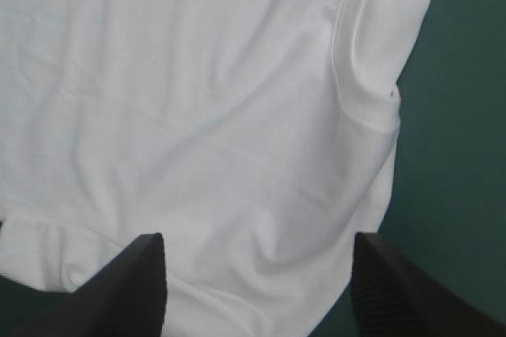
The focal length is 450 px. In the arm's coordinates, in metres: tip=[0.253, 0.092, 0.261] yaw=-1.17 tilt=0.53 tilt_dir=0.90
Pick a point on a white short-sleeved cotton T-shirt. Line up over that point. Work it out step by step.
White short-sleeved cotton T-shirt: at (203, 99)
Going straight down, the gripper lands at: (323, 223)
Offset right in the picture ≈ -0.087 m
Offset up in the picture ≈ 0.085 m
Picture right, in the arm's axes = (cos(yaw), sin(yaw)) = (cos(-1.17), sin(-1.17)) = (0.390, -0.921)
Picture up, in the arm's axes = (-sin(yaw), cos(yaw)) = (0.921, 0.390)
Move = offset right · picture right + offset up · picture up = -0.087 · (0.390, -0.921) + 0.085 · (0.921, 0.390) = (0.044, 0.113) m
New position = tip + move = (0.253, 0.092) + (0.044, 0.113) = (0.297, 0.205) m
Length of the move = √(0.044² + 0.113²) = 0.121 m
Lined up to begin with (within 0.02 m)? 0.121 ≥ 0.02, so no
